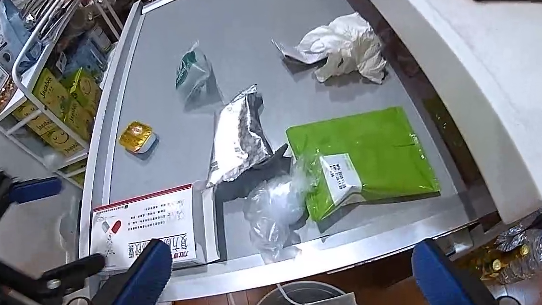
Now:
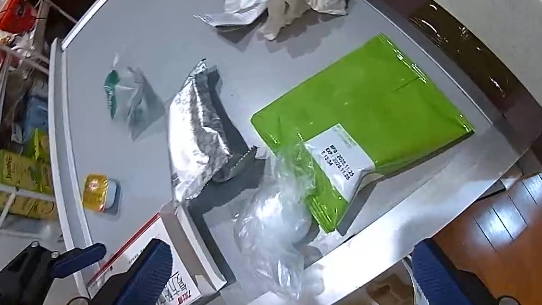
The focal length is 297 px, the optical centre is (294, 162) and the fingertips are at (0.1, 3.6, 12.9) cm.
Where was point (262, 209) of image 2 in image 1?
[274, 189]
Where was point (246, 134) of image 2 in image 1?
[277, 143]
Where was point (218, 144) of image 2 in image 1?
[259, 146]
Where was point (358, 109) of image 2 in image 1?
[363, 149]
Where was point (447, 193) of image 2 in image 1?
[405, 229]
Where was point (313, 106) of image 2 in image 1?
[333, 136]
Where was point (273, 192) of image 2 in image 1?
[286, 180]
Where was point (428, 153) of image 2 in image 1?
[401, 196]
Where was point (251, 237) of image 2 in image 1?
[259, 204]
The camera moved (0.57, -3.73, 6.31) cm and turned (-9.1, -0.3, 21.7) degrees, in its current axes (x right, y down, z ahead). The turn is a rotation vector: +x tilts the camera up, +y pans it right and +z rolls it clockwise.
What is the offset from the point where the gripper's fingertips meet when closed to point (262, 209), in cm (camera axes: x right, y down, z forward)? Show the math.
Match in image 1: (274, 189)
Lens distortion: small
With the camera's turn undone = (274, 189) rotated by (9.1, 0.3, -21.7) degrees = (278, 148)
Parallax in y = 148 − 209 = -61 px
Pixels from centre = 148 − 162 = -14 px
Depth = (focal length × move down − pixels from centre × move ahead) / parallax = (297 × (-3.73) − (-14) × 6.31) / (-61) = (-1107.81 − (-88.34)) / (-61) = -1019.47 / (-61) = 16.7 cm
Right of the camera = (x − centre x) × depth / focal length = (262 − 294) × 16.7 / 297 = -1.8 cm
Down from the camera = (y − centre y) × depth / focal length = (209 − 162) × 16.7 / 297 = 2.6 cm
Offset = (right, down, depth) − fingertips = (-1.8, 2.6, 16.7) − (0.1, 3.6, 12.9) = (-1.9, -1.0, 3.8) cm
If I closed now, would that point be between the fingertips? no
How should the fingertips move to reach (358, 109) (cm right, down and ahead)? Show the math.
Match in image 1: (363, 149)
Lens distortion: small
With the camera's turn undone = (363, 149) rotated by (9.1, 0.3, -21.7) degrees = (347, 76)
Parallax in y = 76 − 109 = -33 px
Pixels from centre = 76 − 162 = -86 px
Depth = (focal length × move down − pixels from centre × move ahead) / parallax = (297 × (-3.73) − (-86) × 6.31) / (-33) = (-1107.81 − (-542.66)) / (-33) = -565.15 / (-33) = 17.1 cm
Right of the camera ≈ 3.8 cm
Down from the camera ≈ -3.2 cm
Offset = (right, down, depth) − fingertips = (3.8, -3.2, 17.1) − (0.1, 3.6, 12.9) = (3.7, -6.8, 4.2) cm
If I closed now, would that point be between the fingertips? no
